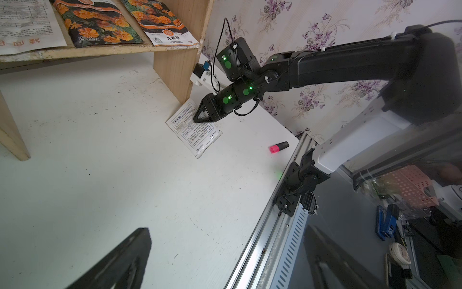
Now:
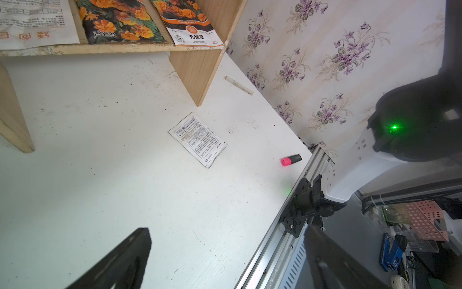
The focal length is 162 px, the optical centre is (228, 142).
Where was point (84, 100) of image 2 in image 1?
[74, 109]
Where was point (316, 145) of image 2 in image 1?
[302, 132]
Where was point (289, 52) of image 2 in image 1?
[265, 49]
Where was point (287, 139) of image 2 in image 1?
[274, 129]
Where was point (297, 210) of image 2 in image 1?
[289, 190]
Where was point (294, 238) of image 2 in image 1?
[289, 216]
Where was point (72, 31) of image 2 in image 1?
[60, 36]
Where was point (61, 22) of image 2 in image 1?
[49, 31]
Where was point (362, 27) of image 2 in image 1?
[323, 18]
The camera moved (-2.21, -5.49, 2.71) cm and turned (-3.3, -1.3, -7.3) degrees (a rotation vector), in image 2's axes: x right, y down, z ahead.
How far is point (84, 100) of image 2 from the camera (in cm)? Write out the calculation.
In image 1: (74, 109)
Lens distortion: small
Without the rotation = (74, 109) rotated by (3.3, 1.3, 7.3) degrees = (84, 81)
Shift in y = 81 - 100 = -19 px
Pixels from centre = 81 - 142 = -61 px
Depth = (focal length · move down - pixels from centre · move ahead) / shift = (162 · (-5.49) - (-61) · 2.71) / (-19) = (-889.38 - (-165.31)) / (-19) = -724.07 / (-19) = 38.1 cm
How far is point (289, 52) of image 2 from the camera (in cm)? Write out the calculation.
In image 1: (265, 49)
Lens distortion: small, but non-square pixels can throw off triangulation
Depth ≈ 66.8 cm
